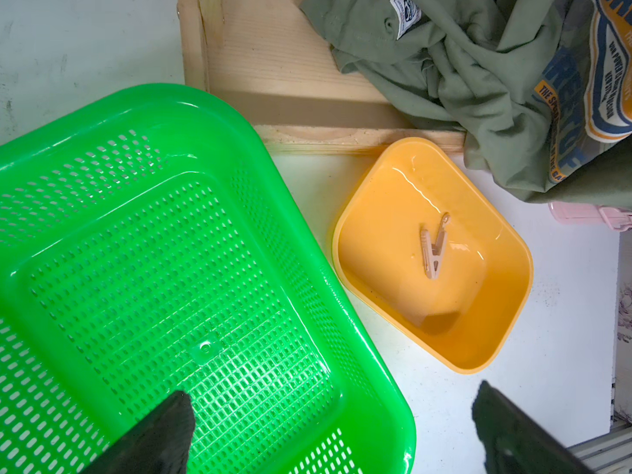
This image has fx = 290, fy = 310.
In the real scene, point <317, 384> and the basket at <204, 96> are separated by 28.8 cm, point to point.
Seen from the camera, of point <317, 384> and the basket at <204, 96> the further one is point <317, 384>.
The estimated depth of point <53, 16> from the camera is 26.3 cm.
From the viewpoint of this photo, point <82, 34> is 26.9 cm away.
The distance between the lens and point <180, 224> is 29.1 cm.
